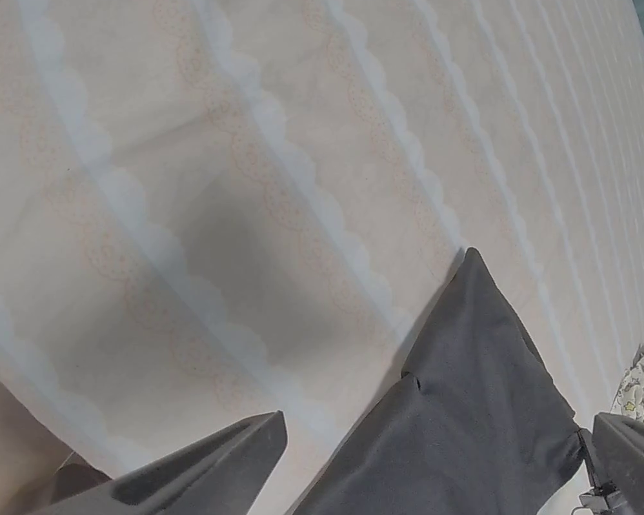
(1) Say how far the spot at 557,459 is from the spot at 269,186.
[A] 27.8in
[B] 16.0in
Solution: B
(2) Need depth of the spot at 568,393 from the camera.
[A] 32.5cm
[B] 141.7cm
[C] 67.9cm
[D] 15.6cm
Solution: A
